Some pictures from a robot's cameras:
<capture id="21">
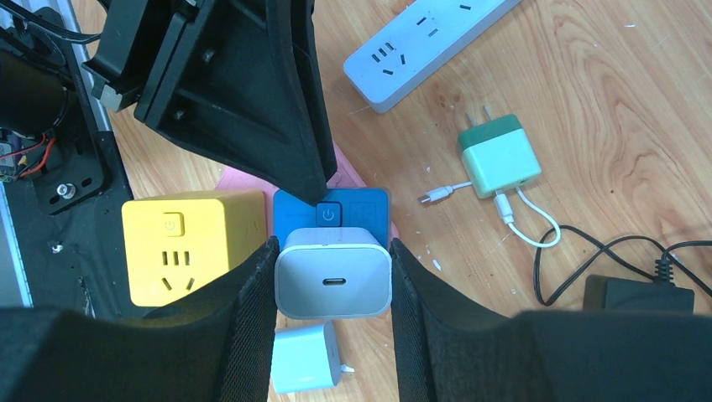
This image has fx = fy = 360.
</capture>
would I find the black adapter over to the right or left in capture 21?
right
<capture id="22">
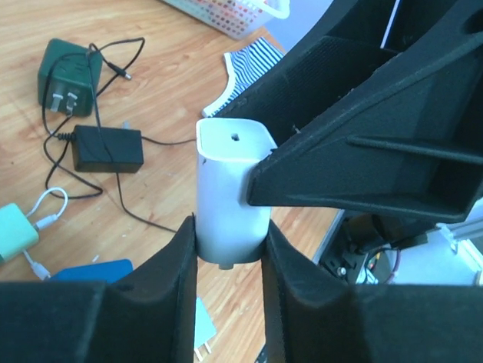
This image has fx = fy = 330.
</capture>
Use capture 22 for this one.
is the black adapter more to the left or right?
left
